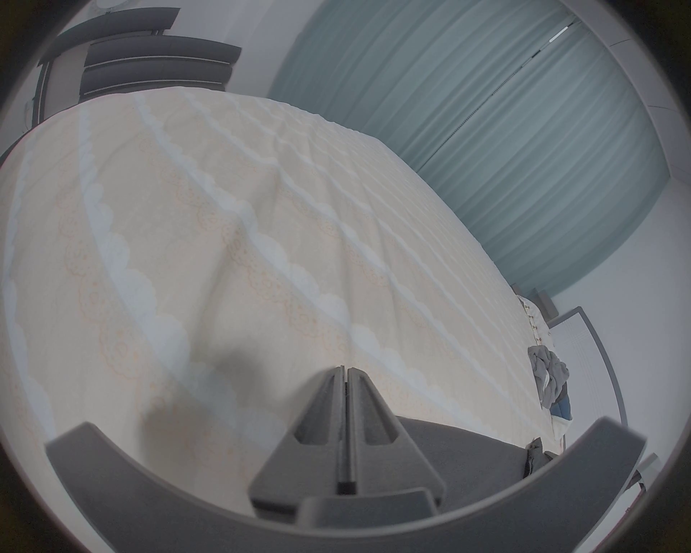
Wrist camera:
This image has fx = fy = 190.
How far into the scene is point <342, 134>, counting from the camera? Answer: 47.5 cm.
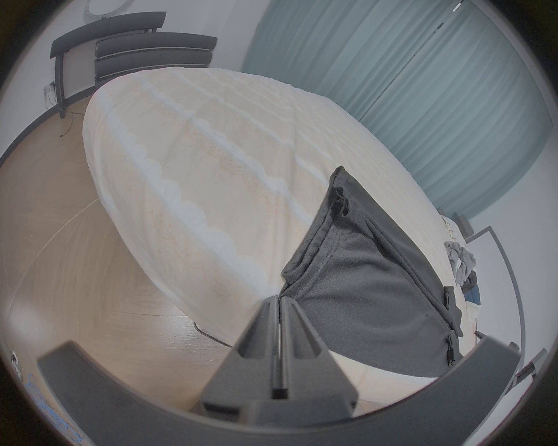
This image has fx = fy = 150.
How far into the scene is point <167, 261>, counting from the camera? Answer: 8.6 cm.
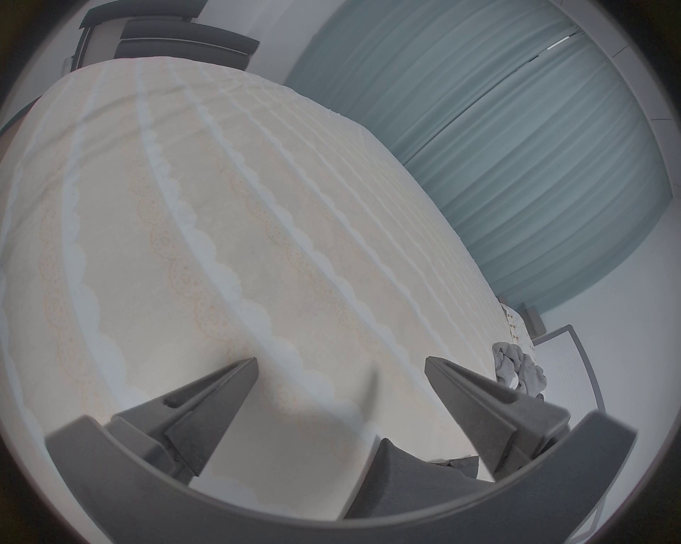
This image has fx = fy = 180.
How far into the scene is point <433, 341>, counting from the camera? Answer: 21.1 cm.
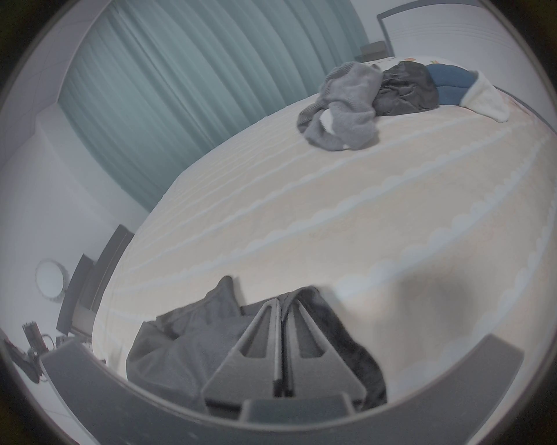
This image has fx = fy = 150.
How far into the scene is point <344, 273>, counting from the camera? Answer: 10.8 cm.
